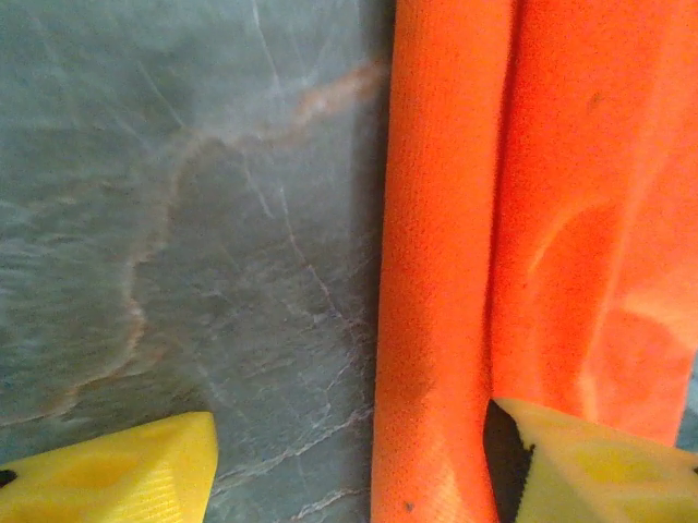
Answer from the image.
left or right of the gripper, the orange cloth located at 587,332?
right
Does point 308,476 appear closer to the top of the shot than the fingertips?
no
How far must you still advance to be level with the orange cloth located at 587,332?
2.9 centimetres
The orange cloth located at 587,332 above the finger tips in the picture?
yes
